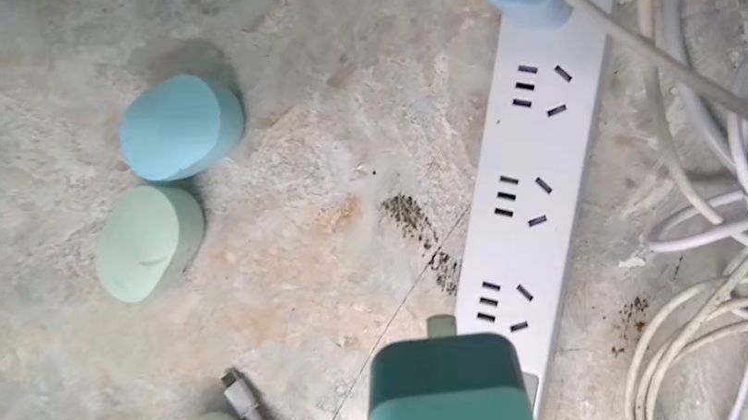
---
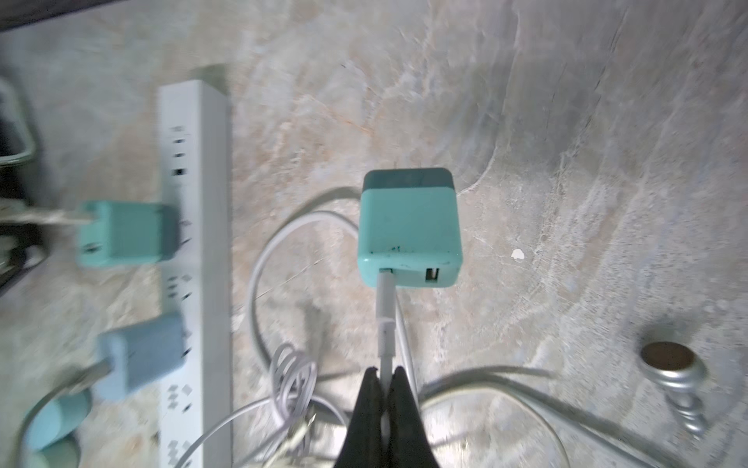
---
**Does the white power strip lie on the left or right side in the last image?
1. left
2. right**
1. left

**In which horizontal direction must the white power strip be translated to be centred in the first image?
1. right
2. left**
2. left

